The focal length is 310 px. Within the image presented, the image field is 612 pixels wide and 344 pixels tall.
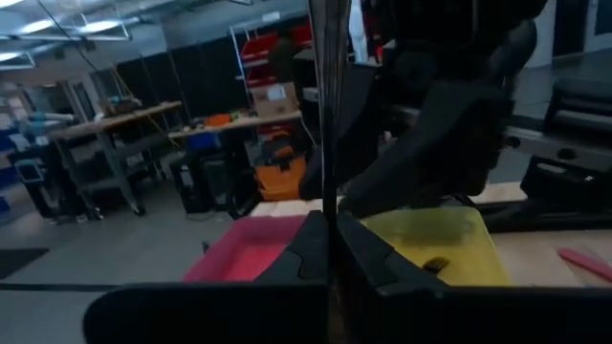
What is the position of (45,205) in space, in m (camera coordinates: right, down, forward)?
(-2.957, 0.351, 3.446)

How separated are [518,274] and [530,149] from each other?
354 mm

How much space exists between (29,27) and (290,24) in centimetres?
370.0

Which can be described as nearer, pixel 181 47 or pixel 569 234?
pixel 569 234

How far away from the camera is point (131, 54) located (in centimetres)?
459.2

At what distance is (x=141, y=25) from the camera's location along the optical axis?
4503 mm

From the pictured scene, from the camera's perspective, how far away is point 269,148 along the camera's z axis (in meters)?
2.639

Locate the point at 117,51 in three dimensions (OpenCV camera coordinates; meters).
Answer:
(-2.863, -1.855, 4.595)

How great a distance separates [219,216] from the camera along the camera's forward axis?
280.2 cm

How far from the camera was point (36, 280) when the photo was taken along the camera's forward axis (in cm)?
233.9

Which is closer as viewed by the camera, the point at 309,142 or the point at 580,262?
the point at 580,262

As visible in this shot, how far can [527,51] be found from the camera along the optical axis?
0.686 ft

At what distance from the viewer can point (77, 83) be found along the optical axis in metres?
4.393

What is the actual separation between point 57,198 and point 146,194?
871mm

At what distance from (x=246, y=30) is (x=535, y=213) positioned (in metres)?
4.283

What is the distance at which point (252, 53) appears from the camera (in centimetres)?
385.6

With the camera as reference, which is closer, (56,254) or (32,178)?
(56,254)
